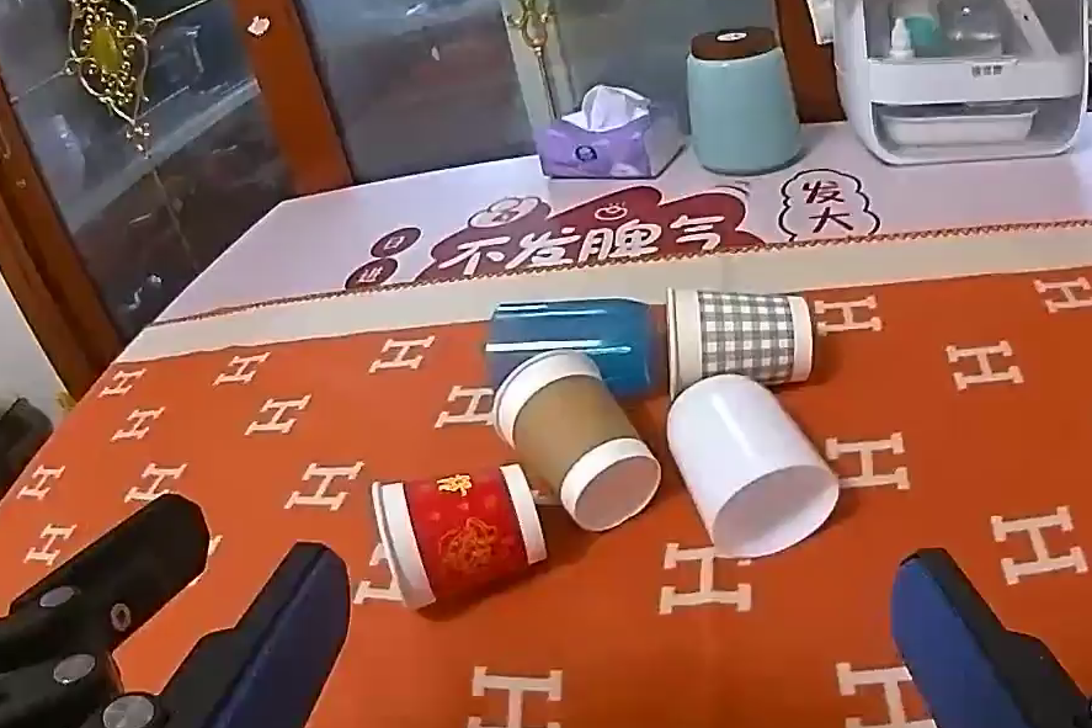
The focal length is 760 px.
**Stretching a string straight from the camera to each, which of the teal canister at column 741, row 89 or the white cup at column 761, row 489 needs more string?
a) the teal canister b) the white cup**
a

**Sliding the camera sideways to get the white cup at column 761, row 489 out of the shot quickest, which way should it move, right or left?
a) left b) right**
a

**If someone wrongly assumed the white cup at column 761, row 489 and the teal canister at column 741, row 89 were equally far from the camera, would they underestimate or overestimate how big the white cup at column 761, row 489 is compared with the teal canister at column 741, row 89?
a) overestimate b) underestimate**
a

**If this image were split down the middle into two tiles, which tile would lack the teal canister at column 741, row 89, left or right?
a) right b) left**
b

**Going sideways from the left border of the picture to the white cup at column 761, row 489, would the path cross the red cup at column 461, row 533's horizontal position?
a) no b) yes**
b

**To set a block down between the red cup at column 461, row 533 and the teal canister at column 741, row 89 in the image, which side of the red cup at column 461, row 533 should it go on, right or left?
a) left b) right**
b

